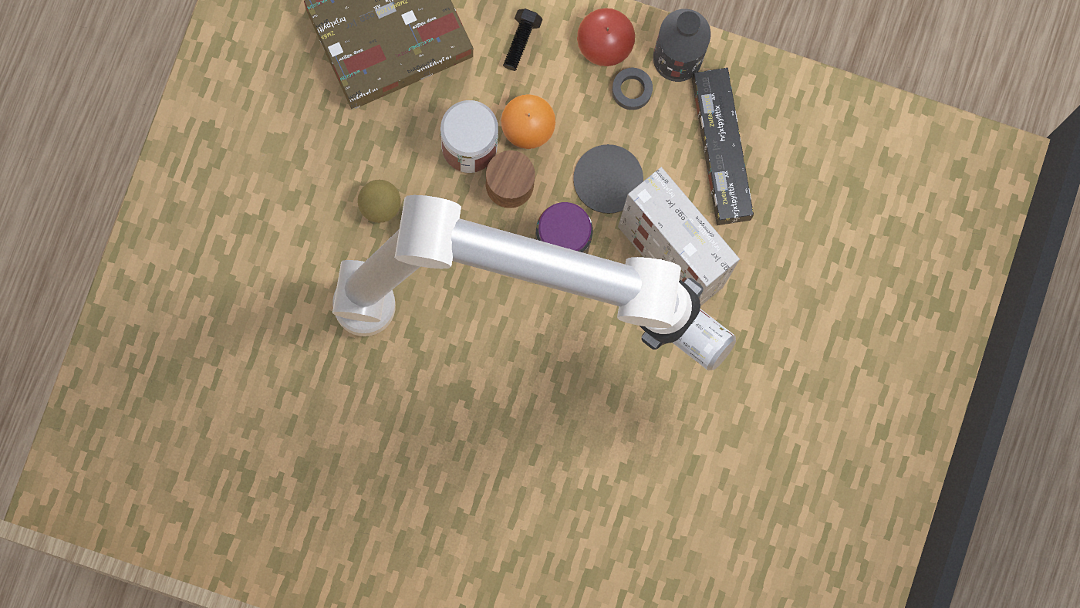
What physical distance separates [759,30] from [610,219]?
2.801 ft

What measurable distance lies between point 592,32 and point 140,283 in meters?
0.677

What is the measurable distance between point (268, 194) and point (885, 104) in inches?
32.67

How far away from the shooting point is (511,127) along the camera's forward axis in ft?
10.898

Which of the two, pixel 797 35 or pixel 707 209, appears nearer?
pixel 707 209

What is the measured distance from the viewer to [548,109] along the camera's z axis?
3.330 m

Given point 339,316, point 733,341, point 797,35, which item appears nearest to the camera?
point 733,341

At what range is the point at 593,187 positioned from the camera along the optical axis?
11.043 ft

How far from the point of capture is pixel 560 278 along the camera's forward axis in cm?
276.8

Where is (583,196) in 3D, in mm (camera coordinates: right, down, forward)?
(58, -142, 3364)

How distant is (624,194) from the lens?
3366 mm

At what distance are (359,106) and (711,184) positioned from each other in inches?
18.85

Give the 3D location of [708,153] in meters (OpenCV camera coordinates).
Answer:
(0.222, -0.198, 3.342)

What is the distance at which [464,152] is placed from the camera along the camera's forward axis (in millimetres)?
3261

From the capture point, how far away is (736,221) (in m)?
3.361

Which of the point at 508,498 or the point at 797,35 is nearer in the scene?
the point at 508,498

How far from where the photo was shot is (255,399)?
3314 mm
